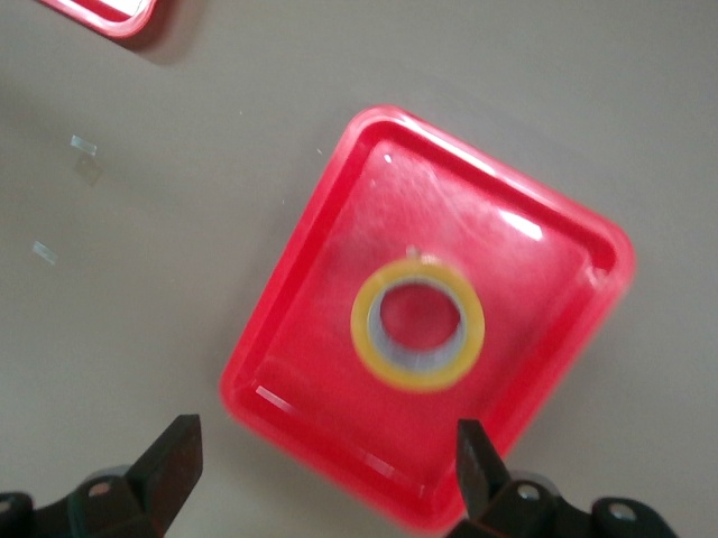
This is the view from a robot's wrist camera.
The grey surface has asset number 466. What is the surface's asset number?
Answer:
Asset number 466
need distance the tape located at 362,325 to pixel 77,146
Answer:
roughly 14.1 inches
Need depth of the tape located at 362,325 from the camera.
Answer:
roughly 15.2 inches
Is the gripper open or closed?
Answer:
It is open
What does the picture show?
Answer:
A gripper is above a grey surface where a yellow roll of tape sits in a red tray, with part of another red item at the top left.
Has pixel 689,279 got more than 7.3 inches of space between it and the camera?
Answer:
yep
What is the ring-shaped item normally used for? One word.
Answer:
Sticking
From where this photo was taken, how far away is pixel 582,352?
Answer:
roughly 15.3 inches
